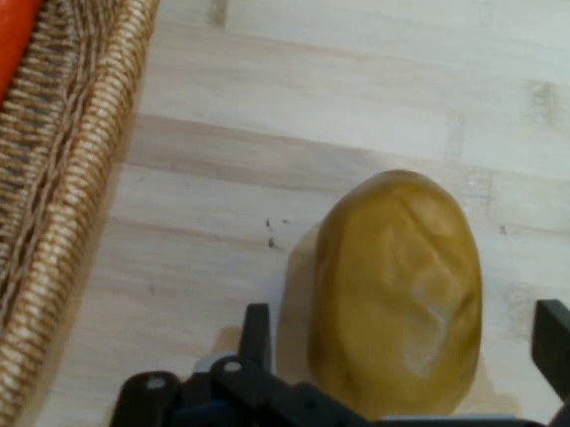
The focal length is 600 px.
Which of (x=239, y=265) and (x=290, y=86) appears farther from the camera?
(x=290, y=86)

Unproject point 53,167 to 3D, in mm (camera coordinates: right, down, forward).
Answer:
(-89, -18, 234)

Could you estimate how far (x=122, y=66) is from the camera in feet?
0.577

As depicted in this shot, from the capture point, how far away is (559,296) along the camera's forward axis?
237 mm

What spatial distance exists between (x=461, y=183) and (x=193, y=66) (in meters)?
0.126

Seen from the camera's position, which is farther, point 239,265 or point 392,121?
point 392,121

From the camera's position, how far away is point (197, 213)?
0.790ft

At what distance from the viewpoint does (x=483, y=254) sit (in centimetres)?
24.1

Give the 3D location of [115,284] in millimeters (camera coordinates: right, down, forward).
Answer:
(-65, 27, 229)

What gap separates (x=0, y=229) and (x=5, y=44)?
7.1 cm

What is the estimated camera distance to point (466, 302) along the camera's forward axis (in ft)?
0.582

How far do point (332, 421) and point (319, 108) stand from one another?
0.583 feet

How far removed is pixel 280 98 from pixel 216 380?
0.529ft

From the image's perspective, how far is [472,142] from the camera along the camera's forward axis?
0.259 meters

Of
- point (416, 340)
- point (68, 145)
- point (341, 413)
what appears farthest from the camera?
point (68, 145)

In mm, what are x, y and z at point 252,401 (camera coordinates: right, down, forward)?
(-6, 37, 117)

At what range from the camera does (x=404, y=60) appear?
0.271 metres

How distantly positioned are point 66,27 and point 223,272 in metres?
0.126

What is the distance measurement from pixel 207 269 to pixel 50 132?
83 mm

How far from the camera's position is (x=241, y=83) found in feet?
0.862

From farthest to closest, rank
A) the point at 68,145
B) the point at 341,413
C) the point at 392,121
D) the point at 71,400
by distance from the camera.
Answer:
the point at 392,121
the point at 68,145
the point at 71,400
the point at 341,413

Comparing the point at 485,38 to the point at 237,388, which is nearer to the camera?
the point at 237,388

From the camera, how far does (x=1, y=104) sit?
24.0 centimetres
